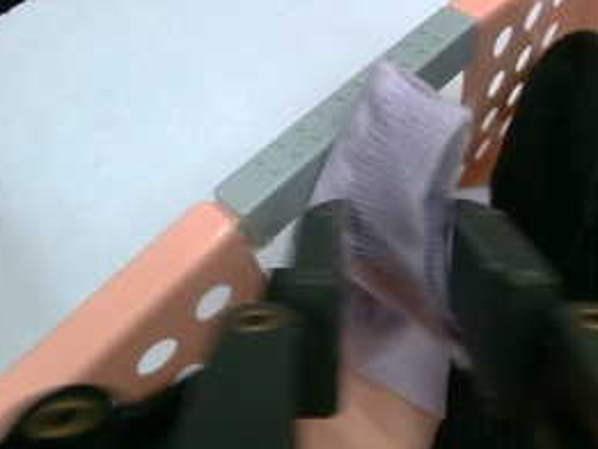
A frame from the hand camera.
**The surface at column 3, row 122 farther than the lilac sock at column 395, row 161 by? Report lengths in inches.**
6.1 inches

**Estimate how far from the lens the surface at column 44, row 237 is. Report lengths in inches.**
8.2 inches

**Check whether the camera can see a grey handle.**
yes

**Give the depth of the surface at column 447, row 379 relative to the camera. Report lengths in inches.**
5.5 inches

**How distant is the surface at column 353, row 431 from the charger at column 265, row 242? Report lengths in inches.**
This image doesn't seem to have a charger in it.

